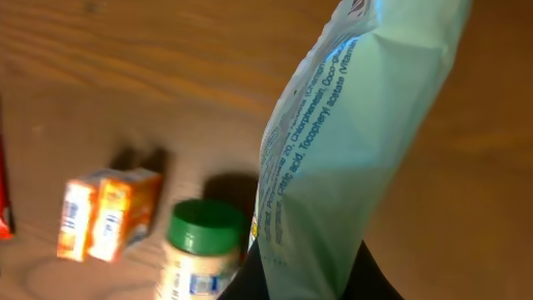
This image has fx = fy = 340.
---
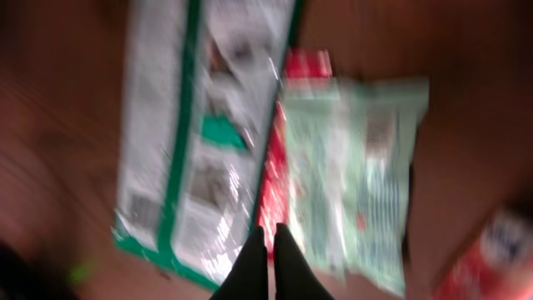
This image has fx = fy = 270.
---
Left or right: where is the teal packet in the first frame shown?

right

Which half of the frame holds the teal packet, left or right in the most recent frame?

right

